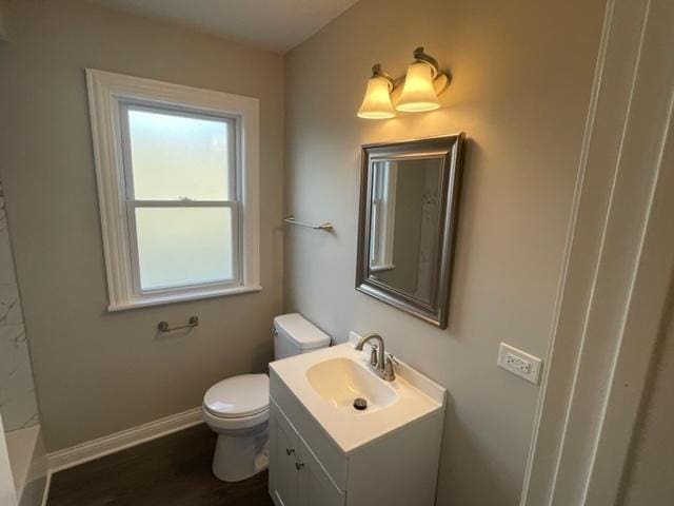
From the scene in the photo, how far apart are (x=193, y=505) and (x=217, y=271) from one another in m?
1.33

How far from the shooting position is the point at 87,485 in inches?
72.7

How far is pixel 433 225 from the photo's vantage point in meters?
1.34

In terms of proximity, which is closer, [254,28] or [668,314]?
[668,314]

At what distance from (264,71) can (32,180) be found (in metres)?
1.43

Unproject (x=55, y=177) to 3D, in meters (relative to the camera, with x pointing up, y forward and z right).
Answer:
(0.38, 1.71, -1.43)

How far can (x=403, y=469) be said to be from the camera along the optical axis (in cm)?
129

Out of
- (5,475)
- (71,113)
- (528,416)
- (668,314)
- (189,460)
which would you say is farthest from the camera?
(189,460)

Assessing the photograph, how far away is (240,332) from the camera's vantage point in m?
2.42

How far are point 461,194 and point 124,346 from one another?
6.79ft

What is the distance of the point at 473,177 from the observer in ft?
3.90

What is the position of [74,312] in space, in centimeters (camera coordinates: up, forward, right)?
(-33, 186, -145)

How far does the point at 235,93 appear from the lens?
212cm

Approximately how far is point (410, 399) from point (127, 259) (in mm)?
1737

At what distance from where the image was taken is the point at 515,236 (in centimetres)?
108

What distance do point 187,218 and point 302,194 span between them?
2.50ft

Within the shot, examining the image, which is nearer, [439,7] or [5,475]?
[5,475]

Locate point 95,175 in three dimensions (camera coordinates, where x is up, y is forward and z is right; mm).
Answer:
(414, 1805, -1294)

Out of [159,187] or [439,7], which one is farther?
[159,187]

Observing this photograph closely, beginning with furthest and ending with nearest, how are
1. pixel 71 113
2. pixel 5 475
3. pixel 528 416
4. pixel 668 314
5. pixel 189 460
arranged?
pixel 189 460 > pixel 71 113 > pixel 528 416 > pixel 5 475 > pixel 668 314

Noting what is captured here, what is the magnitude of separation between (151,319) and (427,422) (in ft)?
5.62

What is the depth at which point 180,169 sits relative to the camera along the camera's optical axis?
6.98 feet

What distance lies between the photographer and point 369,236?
5.47ft
